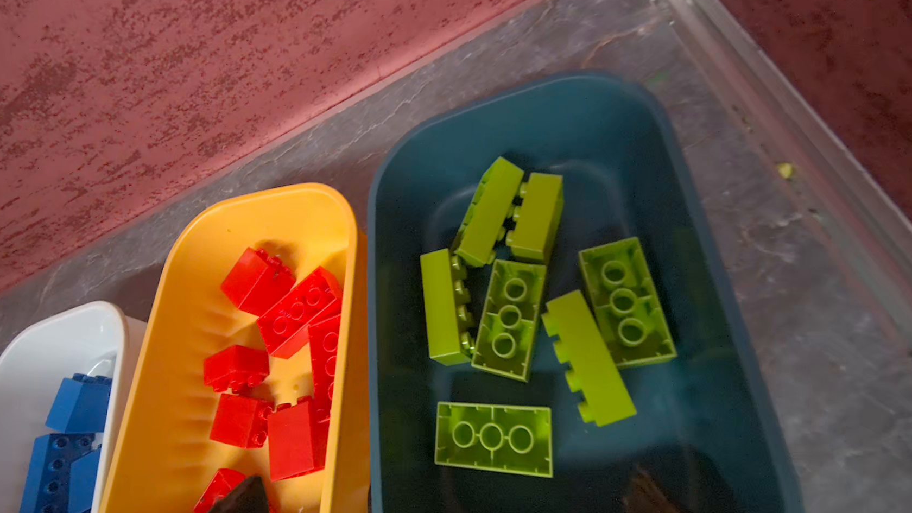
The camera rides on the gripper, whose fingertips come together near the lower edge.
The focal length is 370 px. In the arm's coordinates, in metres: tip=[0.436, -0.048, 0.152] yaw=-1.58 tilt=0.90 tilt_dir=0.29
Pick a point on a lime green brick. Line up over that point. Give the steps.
Lime green brick: pixel (487, 437)
Going straight down, the gripper lands at: (511, 472)
Offset right in the picture ≈ -0.012 m
Offset up in the picture ≈ 0.016 m
Picture right, in the arm's axes = (cos(yaw), sin(yaw)) = (cos(-1.58), sin(-1.58)) = (-0.009, -1.000)
Picture up, in the arm's axes = (-sin(yaw), cos(yaw)) = (1.000, -0.009)
Move = offset right × picture right + offset up × picture up = -0.012 × (-0.009, -1.000) + 0.016 × (1.000, -0.009) = (0.016, 0.012) m
Goal = tip + move = (0.436, -0.048) + (0.016, 0.012) = (0.452, -0.036) m
Length of the move = √(0.016² + 0.012²) = 0.02000 m
Lined up already (within 0.02 m)? 0.02000 ≥ 0.02, so no
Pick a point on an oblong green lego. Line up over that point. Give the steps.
Oblong green lego: pixel (448, 319)
Going straight down, the gripper lands at: (511, 472)
Offset right in the picture ≈ -0.030 m
Offset up in the picture ≈ 0.078 m
Picture right, in the arm's axes = (cos(yaw), sin(yaw)) = (cos(-1.58), sin(-1.58)) = (-0.009, -1.000)
Picture up, in the arm's axes = (-sin(yaw), cos(yaw)) = (1.000, -0.009)
Move = offset right × picture right + offset up × picture up = -0.030 × (-0.009, -1.000) + 0.078 × (1.000, -0.009) = (0.078, 0.029) m
Goal = tip + move = (0.436, -0.048) + (0.078, 0.029) = (0.514, -0.019) m
Length of the move = √(0.078² + 0.029²) = 0.083 m
Lined up already (within 0.02 m)? 0.083 ≥ 0.02, so no
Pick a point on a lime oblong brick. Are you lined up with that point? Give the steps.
Lime oblong brick: pixel (506, 339)
Going straight down, the gripper lands at: (511, 472)
Offset right in the picture ≈ 0.001 m
Offset up in the picture ≈ 0.067 m
Picture right, in the arm's axes = (cos(yaw), sin(yaw)) = (cos(-1.58), sin(-1.58)) = (-0.009, -1.000)
Picture up, in the arm's axes = (-sin(yaw), cos(yaw)) = (1.000, -0.009)
Move = offset right × picture right + offset up × picture up = 0.001 × (-0.009, -1.000) + 0.067 × (1.000, -0.009) = (0.067, -0.002) m
Goal = tip + move = (0.436, -0.048) + (0.067, -0.002) = (0.503, -0.050) m
Length of the move = √(0.067² + (-0.002)²) = 0.067 m
Lined up (within 0.02 m)? 0.067 ≥ 0.02, so no
